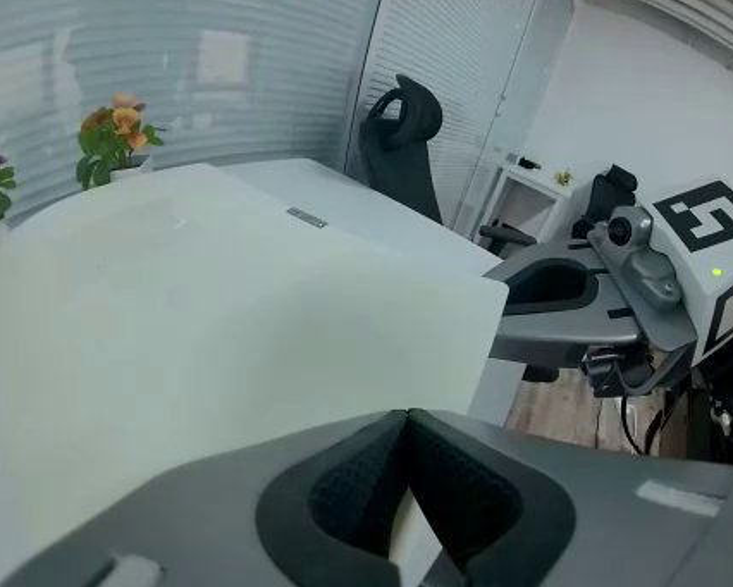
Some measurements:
How far away from the viewer does the point at [606, 80] sit?
1.11 m
Find how much deeper the point at [539, 210] is than the point at [523, 439] in this image.
1.78 m
Checking: how far is the point at [591, 111] from my camera right now?
1.31 m
Say whether the point at [548, 181] is located less than 0.9 m from the camera that shot this.
no
Compare the depth of the point at [391, 200] and the point at [563, 185]; which is closer to the camera?
the point at [391, 200]
